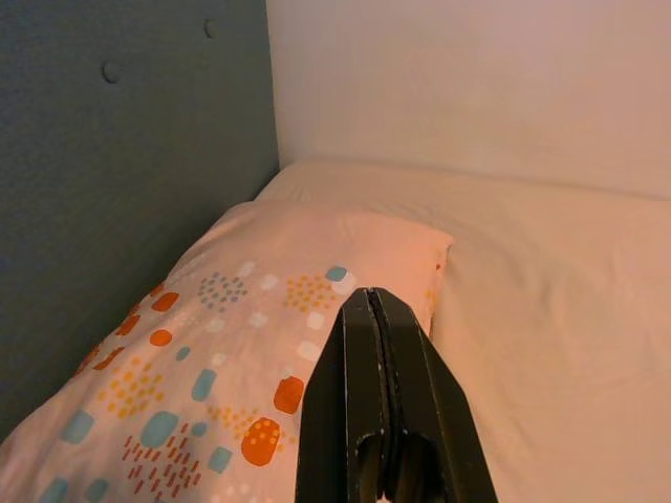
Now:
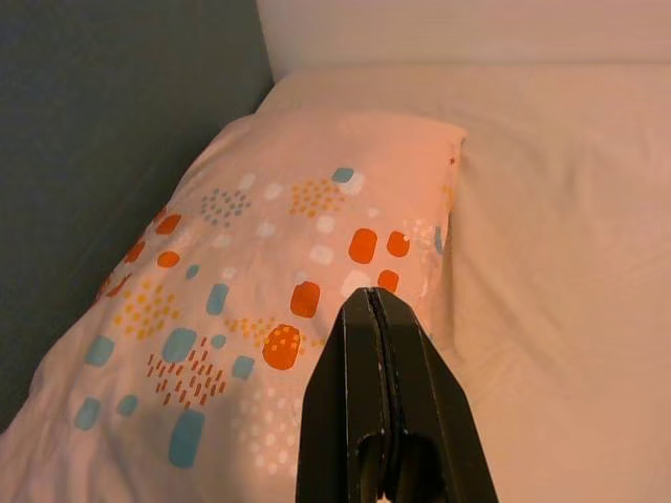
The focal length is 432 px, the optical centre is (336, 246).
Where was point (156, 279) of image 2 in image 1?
[146, 357]
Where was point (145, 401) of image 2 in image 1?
[115, 487]
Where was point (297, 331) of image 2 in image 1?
[277, 426]
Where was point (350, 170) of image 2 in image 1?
[343, 269]
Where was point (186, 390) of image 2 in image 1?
[159, 479]
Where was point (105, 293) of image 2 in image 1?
[91, 365]
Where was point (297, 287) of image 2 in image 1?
[282, 381]
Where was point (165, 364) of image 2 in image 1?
[142, 448]
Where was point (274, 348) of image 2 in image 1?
[253, 442]
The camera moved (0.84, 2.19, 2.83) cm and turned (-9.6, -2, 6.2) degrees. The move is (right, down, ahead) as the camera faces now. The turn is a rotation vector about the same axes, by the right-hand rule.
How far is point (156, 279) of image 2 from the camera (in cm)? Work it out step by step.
Match in image 1: (146, 357)
Lens distortion: small
With the camera's turn undone = (146, 357) rotated by (9.6, 2, -6.2) degrees = (178, 299)
Shift in x = 178 - 156 = 22 px
Pixels from centre = 178 - 336 = -158 px
Depth = (focal length * move right - pixels from centre * move ahead) / shift = (432 * 0.84 - (-158) * 2.83) / 22 = (362.88 - (-447.14)) / 22 = 810.02 / 22 = 36.8 cm
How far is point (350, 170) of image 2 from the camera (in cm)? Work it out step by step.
Match in image 1: (343, 269)
Lens distortion: small
With the camera's turn undone = (343, 269) rotated by (9.6, 2, -6.2) degrees = (357, 195)
Shift in y = 195 - 170 = 25 px
Pixels from centre = 195 - 246 = -51 px
Depth = (focal length * move down - pixels from centre * move ahead) / shift = (432 * 2.19 - (-51) * 2.83) / 25 = (946.08 - (-144.33)) / 25 = 1090.41 / 25 = 43.6 cm
